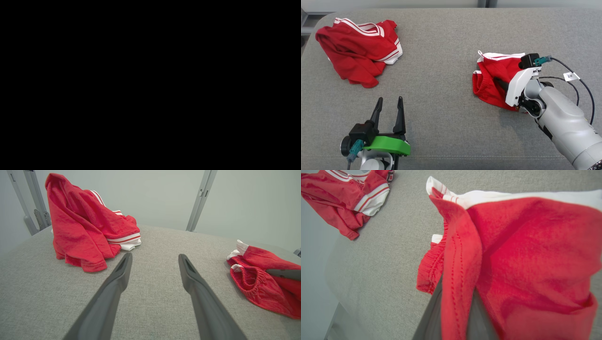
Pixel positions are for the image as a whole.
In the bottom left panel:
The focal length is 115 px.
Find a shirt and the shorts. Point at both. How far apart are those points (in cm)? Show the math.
Shirt: pixel (80, 228), depth ~ 22.1 cm
Shorts: pixel (258, 288), depth ~ 20.7 cm
Offset in the image plane ~ 35.8 cm
Depth offset = 22.1 - 20.7 = 1.4 cm
Straight-line distance = sqrt(offset in the image plane**2 + depth offset**2) = sqrt(35.8**2 + 1.4**2) = 35.8 cm
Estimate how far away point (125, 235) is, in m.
0.258
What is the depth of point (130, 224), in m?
0.265
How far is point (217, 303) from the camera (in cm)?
6.1
